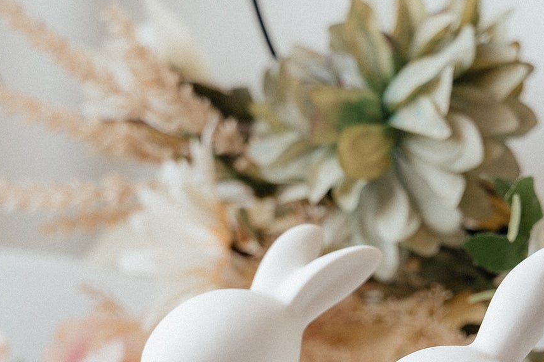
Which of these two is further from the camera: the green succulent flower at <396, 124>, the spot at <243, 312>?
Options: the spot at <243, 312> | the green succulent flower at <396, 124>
the green succulent flower at <396, 124>
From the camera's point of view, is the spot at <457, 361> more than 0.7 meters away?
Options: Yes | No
No
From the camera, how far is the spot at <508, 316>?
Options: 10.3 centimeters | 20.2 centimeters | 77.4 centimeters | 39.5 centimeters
39.5 centimeters
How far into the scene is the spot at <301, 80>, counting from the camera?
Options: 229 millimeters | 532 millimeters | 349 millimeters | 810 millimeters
532 millimeters
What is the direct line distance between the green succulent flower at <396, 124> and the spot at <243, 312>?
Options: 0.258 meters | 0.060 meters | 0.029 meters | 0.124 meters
0.124 meters
